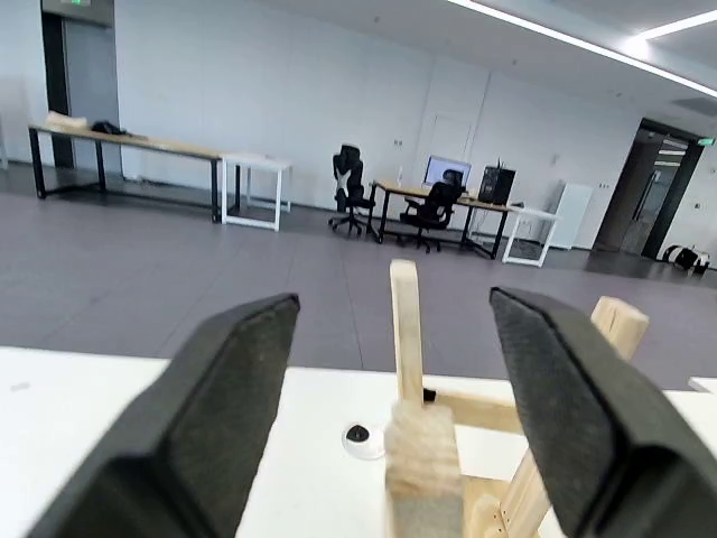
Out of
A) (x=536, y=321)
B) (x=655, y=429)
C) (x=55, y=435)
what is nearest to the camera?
(x=655, y=429)

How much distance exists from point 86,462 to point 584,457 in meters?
0.077

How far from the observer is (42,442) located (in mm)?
319

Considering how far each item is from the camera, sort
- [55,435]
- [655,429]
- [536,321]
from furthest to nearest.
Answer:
[55,435] > [536,321] > [655,429]

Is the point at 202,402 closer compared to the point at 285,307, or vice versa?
the point at 202,402

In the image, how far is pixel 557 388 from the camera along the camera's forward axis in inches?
2.62

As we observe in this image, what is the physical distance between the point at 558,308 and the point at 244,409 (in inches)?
2.79

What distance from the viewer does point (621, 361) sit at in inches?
2.40

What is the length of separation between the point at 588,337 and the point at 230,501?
0.250ft

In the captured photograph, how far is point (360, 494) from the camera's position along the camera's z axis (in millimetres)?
328

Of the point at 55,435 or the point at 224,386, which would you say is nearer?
the point at 224,386

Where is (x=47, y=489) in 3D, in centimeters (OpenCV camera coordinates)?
(-28.1, 17.2, 28.3)

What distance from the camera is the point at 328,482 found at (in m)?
0.335

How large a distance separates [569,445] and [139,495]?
0.236ft

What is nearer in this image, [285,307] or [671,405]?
[671,405]

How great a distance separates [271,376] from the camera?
0.085 meters

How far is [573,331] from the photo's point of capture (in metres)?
0.068

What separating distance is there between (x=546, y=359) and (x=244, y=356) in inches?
2.49

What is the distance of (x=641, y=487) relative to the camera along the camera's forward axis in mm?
50

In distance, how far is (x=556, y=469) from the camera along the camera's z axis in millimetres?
68

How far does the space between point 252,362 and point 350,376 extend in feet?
1.374

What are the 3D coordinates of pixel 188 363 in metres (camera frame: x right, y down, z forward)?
(-0.035, 0.014, 0.063)

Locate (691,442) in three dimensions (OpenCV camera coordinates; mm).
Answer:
(44, 22, 47)
